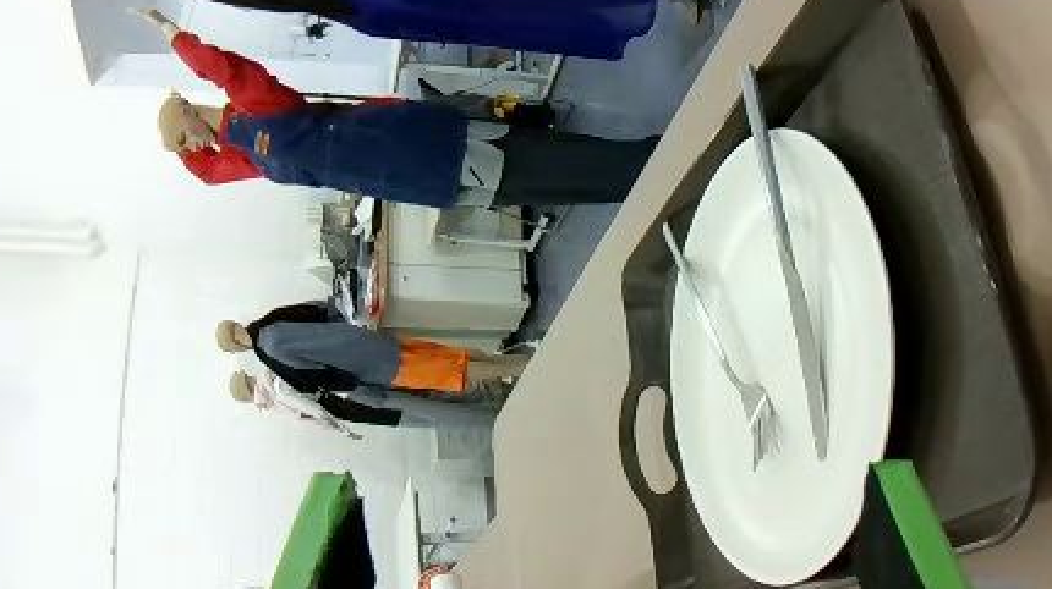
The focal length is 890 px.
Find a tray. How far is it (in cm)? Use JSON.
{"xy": [852, 76], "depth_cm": 45.4}
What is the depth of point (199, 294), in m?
4.993
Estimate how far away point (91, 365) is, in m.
4.514
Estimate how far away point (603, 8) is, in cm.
227.6
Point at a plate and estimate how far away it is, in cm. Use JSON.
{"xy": [781, 516], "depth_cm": 48.0}
